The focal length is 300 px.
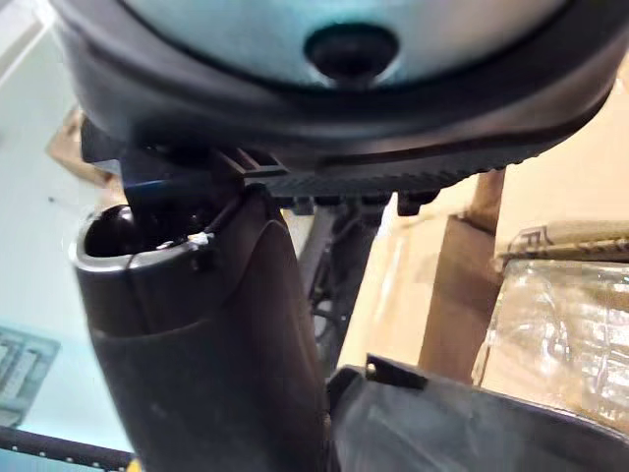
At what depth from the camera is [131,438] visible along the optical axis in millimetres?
64

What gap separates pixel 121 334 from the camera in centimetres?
5.2

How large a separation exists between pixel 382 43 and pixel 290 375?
6.7cm

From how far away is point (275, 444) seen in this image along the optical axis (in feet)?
0.232

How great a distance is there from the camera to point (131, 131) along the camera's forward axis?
57 mm

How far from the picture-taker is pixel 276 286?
2.76 inches

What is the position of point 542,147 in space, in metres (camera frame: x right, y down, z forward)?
(0.047, -0.020, 0.063)

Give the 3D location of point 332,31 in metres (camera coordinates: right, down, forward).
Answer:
(0.002, -0.031, 0.044)

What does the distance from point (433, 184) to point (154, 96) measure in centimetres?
6.3

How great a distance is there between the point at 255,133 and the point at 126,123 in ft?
0.083

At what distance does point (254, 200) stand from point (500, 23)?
5.1 cm

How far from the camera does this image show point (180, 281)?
49 millimetres

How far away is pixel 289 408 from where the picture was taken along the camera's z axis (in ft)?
0.231

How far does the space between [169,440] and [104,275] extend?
3.8cm

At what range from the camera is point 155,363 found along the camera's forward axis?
0.174ft

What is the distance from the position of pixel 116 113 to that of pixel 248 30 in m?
0.030

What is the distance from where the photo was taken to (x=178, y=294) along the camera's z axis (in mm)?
49

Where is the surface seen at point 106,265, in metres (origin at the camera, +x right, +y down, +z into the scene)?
(-0.037, 0.004, 0.051)
